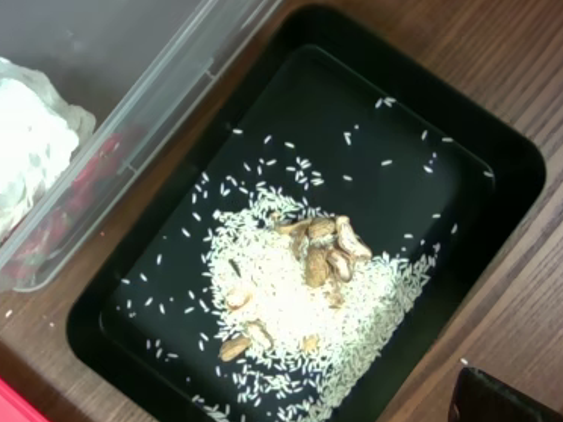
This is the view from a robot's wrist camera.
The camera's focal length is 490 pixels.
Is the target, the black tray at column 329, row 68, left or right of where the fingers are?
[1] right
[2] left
[1] right

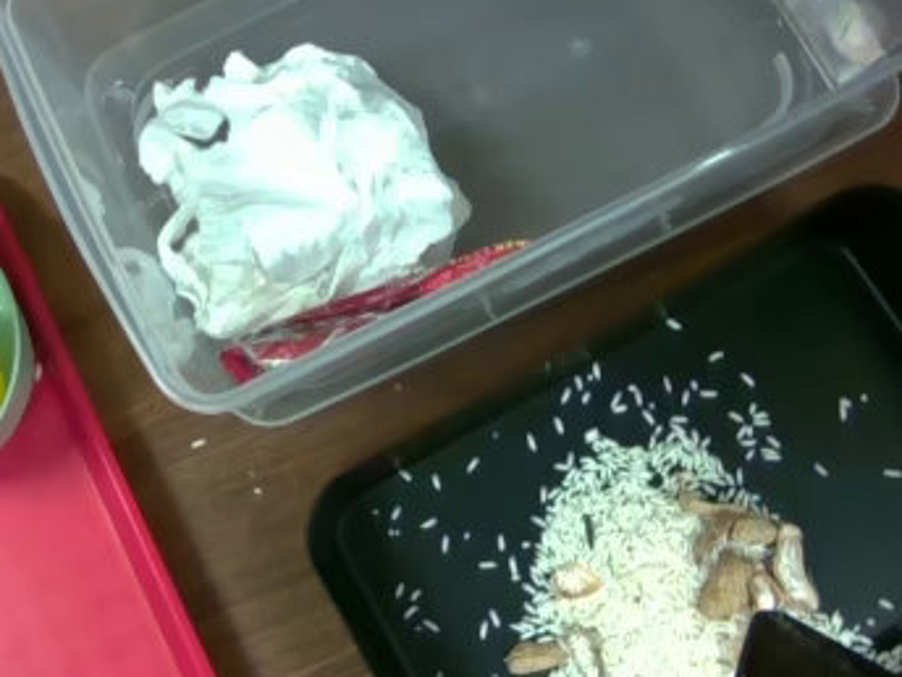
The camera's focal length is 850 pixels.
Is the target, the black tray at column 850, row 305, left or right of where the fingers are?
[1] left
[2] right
[2] right

